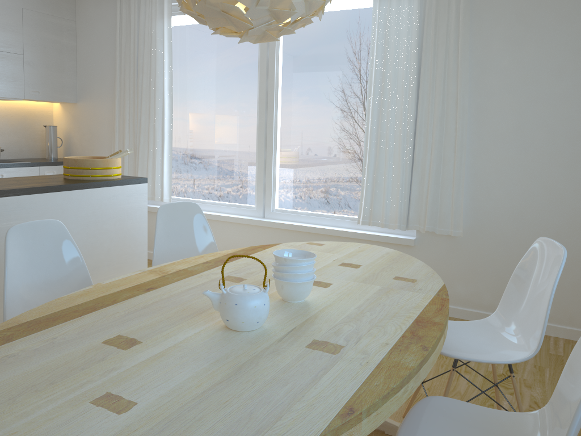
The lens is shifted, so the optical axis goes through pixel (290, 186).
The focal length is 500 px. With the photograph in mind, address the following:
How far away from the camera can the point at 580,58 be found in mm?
3167

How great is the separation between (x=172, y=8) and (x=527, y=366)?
411cm

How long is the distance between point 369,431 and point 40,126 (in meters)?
5.36

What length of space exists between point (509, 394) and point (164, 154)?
3.45 m

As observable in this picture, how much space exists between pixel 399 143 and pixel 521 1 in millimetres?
1209

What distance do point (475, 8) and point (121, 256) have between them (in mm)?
2953

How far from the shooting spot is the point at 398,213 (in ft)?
11.9

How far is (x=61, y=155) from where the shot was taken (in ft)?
18.2

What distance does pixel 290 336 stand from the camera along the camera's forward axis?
1.41 meters

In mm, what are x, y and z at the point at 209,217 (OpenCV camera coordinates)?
(-744, 287, 4587)

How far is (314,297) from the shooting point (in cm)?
174

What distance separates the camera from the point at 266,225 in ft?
14.1

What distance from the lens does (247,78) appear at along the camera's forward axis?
4.45 metres

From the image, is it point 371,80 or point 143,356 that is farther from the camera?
point 371,80

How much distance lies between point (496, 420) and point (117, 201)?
2.64 meters

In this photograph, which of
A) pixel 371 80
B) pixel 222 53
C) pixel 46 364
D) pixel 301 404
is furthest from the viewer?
pixel 222 53

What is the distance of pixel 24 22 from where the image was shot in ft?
15.7

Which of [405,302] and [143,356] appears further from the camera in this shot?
[405,302]

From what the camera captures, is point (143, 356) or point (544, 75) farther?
point (544, 75)

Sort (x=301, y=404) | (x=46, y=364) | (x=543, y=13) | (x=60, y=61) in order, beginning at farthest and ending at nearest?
(x=60, y=61), (x=543, y=13), (x=46, y=364), (x=301, y=404)

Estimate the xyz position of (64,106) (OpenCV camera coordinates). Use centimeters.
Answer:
(-246, -87, 547)

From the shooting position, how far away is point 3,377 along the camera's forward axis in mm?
1128

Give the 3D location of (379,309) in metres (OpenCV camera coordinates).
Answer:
(0.29, 0.40, 1.65)
